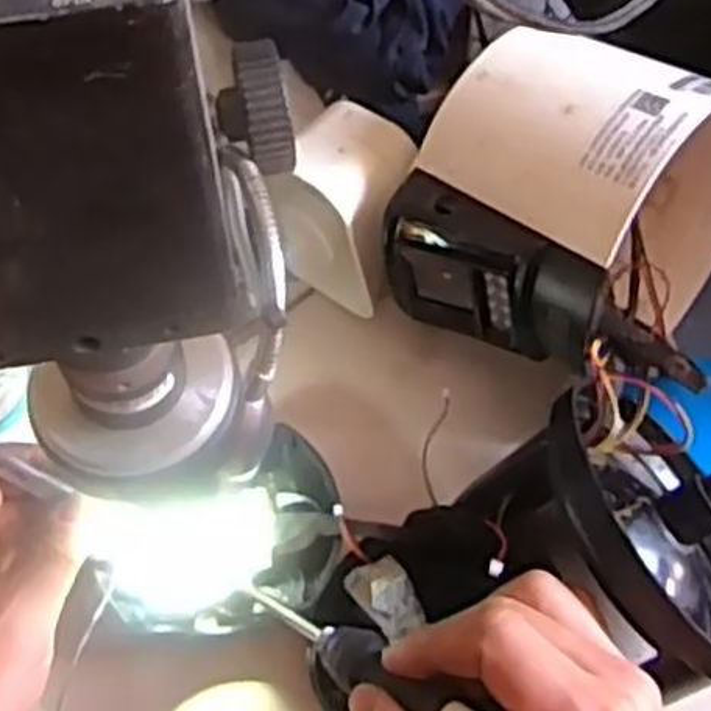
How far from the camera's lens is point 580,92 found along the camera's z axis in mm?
430

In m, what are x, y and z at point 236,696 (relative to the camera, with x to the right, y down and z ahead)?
(-0.052, 0.148, 0.458)

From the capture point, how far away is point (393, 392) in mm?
529

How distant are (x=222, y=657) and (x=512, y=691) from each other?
0.589 feet

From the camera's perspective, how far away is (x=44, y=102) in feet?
0.494

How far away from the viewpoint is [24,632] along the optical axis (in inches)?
14.60

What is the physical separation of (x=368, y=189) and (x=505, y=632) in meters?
0.220

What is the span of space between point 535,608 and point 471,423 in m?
0.165

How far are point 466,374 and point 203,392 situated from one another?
0.263 m

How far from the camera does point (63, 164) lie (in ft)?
0.542

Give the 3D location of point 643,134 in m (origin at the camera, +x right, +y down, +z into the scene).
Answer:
(0.113, -0.088, 0.412)

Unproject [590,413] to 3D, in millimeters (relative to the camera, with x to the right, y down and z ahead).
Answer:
(101, 25, 450)

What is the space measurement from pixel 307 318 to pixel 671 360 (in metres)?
0.191

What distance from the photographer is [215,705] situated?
45.6cm

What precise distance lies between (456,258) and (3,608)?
0.765 feet

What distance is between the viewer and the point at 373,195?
1.533 feet

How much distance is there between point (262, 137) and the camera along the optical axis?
13.95 inches

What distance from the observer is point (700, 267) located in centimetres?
52.1
